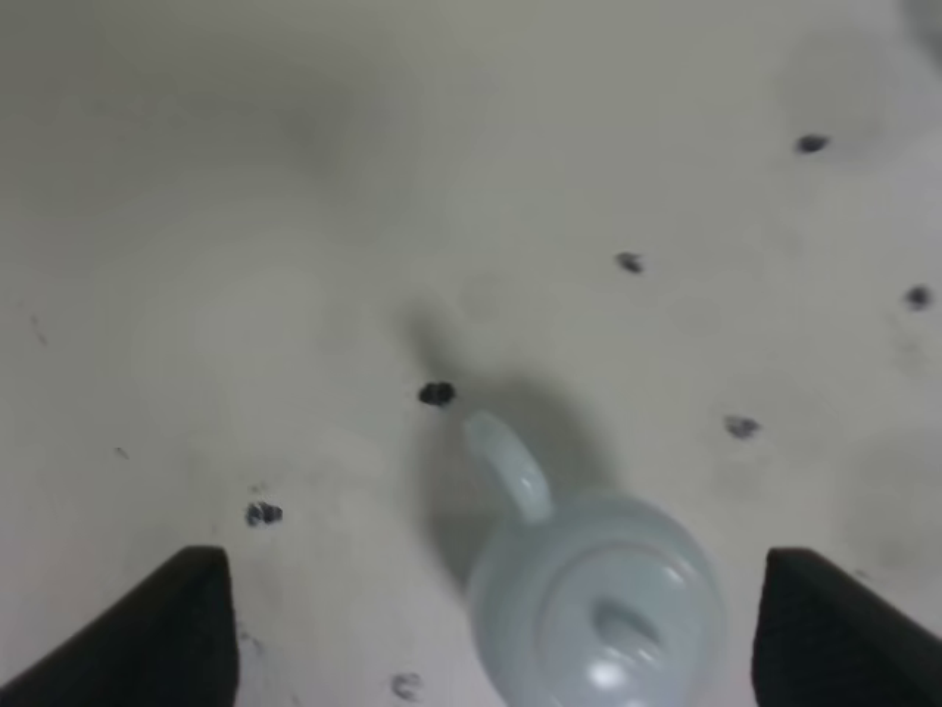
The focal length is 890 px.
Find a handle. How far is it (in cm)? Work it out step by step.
Location: (495, 445)
Edges: (471, 415), (549, 515)
Apparent size = sqrt((549 - 471)**2 + (515 - 415)**2) = 127 px
Physical size ~ 4.6 cm
Depth = focal length * physical size / apparent size = 890 * 4.6 / 127 = 32.2 cm
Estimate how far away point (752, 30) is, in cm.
35.6
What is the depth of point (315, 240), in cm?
31.2
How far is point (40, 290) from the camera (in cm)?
29.2
